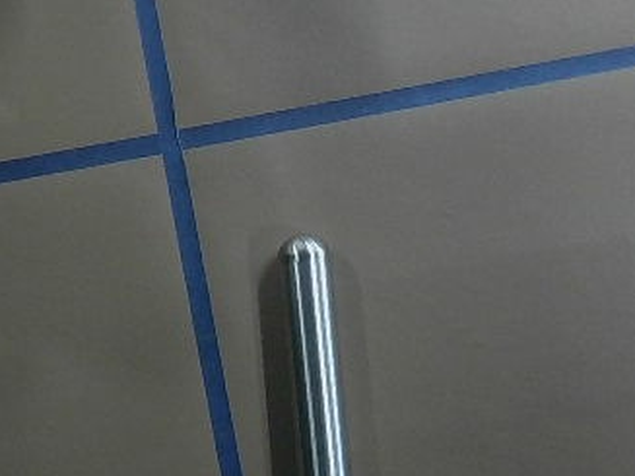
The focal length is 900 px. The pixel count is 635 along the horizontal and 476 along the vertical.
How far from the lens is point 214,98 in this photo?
419 millimetres

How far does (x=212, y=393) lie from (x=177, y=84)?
0.145 metres

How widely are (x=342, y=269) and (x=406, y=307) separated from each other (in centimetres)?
3.5

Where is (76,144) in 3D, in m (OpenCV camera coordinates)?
(-0.112, -0.043, 0.417)

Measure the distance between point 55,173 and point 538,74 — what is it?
0.230 m

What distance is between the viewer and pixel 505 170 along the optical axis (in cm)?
42.3

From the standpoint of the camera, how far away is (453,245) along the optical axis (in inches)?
16.65

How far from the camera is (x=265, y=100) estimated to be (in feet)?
1.377

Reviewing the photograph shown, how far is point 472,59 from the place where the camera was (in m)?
0.423

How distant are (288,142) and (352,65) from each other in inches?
1.85

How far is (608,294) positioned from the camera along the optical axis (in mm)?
425

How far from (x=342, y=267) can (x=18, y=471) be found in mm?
178

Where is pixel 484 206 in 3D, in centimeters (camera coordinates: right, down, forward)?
(7.8, -1.4, 42.3)

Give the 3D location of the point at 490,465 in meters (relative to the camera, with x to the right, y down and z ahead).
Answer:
(0.080, 0.106, 0.423)

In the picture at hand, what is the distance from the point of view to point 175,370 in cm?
41.9

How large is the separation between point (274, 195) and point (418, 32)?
101 millimetres

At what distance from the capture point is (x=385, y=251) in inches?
16.61

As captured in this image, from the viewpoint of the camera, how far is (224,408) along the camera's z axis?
42.0 centimetres
